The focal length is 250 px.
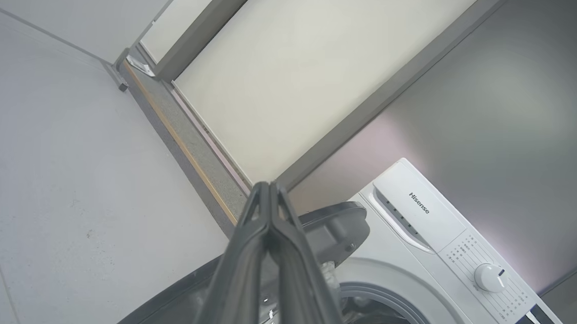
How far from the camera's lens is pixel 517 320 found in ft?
1.677

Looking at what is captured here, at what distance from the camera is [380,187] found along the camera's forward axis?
2.000ft

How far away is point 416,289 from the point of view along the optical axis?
21.96 inches

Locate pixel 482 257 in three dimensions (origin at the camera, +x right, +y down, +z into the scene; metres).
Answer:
(0.420, 0.206, 0.548)

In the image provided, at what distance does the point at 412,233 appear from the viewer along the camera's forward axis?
58.1 centimetres

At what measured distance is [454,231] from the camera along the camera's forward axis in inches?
22.45

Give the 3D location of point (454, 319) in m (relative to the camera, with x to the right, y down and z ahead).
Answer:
(0.353, 0.336, 0.533)

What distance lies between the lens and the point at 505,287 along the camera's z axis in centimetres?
52.7

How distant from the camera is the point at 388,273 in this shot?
0.575m

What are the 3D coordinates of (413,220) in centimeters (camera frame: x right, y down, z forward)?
(28.5, 13.5, 58.6)

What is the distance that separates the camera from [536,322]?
50.6 centimetres

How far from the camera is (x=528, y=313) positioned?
0.512m

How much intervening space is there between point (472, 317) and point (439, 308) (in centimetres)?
6.4
